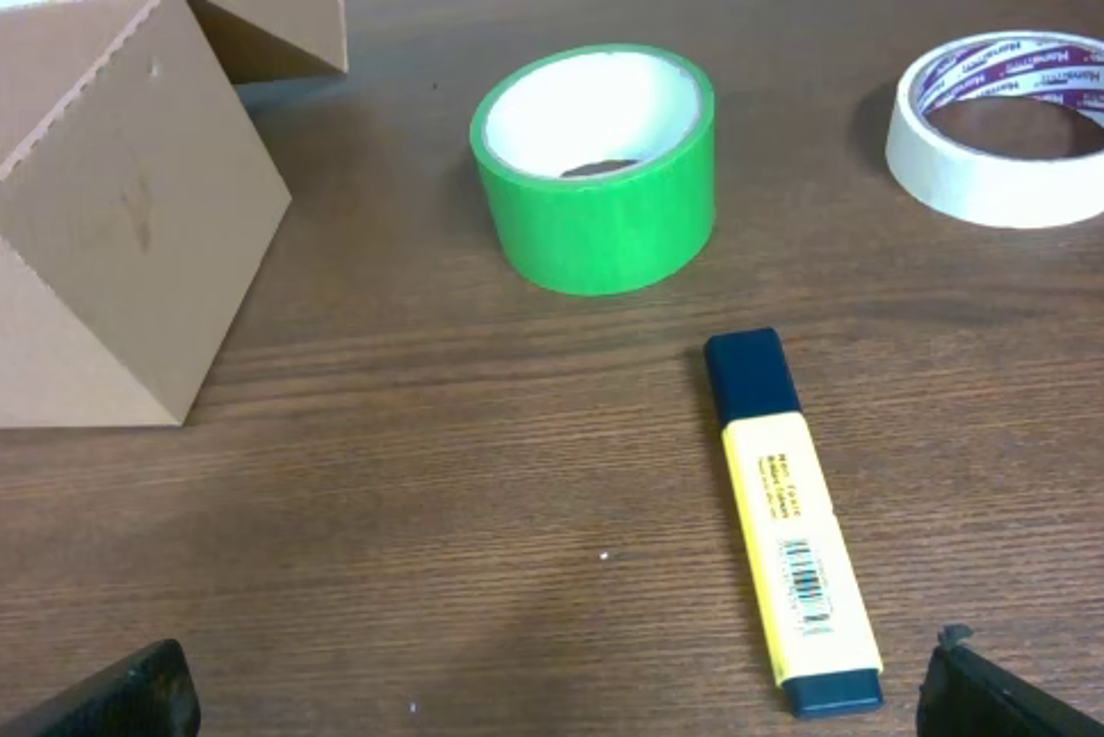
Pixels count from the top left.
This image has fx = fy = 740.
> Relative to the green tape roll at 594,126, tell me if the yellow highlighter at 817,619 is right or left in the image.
right
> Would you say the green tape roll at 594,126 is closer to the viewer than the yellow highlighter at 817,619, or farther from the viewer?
farther
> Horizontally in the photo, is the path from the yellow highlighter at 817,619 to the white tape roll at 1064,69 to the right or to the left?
right
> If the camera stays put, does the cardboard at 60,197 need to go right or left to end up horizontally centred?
right
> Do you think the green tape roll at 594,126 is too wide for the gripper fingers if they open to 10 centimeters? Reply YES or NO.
NO
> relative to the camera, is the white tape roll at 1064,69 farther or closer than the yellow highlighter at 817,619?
farther
